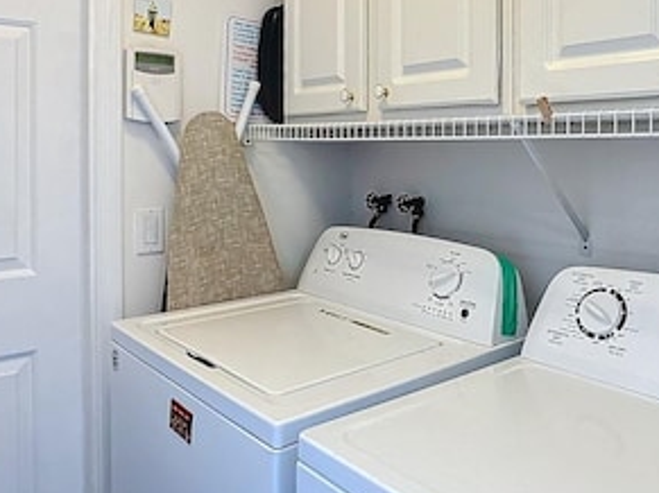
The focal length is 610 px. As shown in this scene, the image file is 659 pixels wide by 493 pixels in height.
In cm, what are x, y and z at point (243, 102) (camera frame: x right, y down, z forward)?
(-26, -46, 187)

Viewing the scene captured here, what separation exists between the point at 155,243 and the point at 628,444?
1311mm

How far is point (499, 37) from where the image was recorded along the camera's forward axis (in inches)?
45.8

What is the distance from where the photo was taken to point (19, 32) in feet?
5.19

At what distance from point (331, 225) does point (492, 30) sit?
1.09 meters

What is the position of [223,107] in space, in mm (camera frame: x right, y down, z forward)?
(-321, -438, 1853)

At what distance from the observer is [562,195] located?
4.80 ft

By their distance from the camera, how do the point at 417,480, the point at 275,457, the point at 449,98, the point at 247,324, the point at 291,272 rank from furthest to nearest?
the point at 291,272 > the point at 247,324 > the point at 449,98 > the point at 275,457 > the point at 417,480

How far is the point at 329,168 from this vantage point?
6.96 feet

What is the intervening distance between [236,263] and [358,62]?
717 millimetres

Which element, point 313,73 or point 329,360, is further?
point 313,73

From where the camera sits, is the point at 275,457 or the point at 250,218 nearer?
the point at 275,457

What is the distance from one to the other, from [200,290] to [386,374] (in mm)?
749

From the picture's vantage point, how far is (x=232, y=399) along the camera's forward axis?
3.77 ft

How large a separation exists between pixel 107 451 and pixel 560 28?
5.14 feet

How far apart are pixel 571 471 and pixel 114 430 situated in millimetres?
1192

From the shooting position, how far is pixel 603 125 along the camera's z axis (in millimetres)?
1054

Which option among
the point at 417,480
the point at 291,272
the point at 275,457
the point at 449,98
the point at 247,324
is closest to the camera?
the point at 417,480

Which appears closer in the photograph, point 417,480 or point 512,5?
point 417,480

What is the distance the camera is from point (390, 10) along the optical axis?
4.58 feet

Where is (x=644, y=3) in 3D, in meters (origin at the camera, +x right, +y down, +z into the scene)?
(0.52, -0.40, 0.92)

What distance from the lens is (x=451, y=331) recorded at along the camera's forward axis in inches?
56.8

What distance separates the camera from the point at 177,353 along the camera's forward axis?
4.65 feet
